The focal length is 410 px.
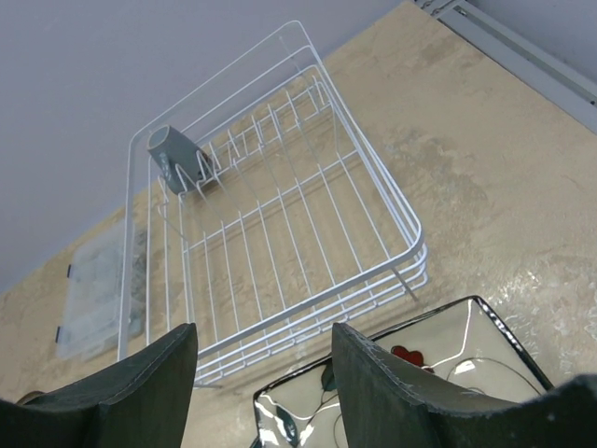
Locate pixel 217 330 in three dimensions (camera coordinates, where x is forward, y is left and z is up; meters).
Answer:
(0.486, 0.099, -0.130)

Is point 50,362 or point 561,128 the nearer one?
point 561,128

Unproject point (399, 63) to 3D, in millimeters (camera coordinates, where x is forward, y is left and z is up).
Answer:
(574, -139, 222)

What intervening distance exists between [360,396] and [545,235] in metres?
0.33

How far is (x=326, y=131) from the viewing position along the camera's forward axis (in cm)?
57.4

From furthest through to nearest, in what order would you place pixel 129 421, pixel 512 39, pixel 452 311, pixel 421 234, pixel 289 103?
1. pixel 289 103
2. pixel 512 39
3. pixel 452 311
4. pixel 421 234
5. pixel 129 421

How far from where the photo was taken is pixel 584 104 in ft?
1.41

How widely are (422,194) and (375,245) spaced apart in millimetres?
74

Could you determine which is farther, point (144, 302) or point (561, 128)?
point (144, 302)

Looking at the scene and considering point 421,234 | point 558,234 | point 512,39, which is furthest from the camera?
point 512,39

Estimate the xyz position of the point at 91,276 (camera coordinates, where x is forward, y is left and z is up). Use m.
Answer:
(0.626, 0.334, -0.085)

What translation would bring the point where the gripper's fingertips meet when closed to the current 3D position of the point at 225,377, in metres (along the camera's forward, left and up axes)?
(0.305, 0.070, -0.136)

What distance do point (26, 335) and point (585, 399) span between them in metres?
0.86

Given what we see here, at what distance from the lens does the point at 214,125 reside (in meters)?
0.71

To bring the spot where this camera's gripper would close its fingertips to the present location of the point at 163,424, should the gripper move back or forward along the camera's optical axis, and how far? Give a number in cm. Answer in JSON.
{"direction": "back", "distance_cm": 4.9}

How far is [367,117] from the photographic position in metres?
0.55

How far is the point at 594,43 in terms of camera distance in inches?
17.09

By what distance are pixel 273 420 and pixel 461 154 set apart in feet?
1.08

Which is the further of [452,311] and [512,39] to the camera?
[512,39]

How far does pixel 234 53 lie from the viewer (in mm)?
632

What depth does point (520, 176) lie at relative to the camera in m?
0.41

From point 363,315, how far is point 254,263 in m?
0.17

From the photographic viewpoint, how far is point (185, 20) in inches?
22.74

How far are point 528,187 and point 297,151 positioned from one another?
29.5 cm

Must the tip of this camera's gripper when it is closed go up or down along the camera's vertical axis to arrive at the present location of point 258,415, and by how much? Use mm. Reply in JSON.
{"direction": "down", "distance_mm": 125}

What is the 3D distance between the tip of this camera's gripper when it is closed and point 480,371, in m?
0.23

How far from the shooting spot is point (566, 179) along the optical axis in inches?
15.12
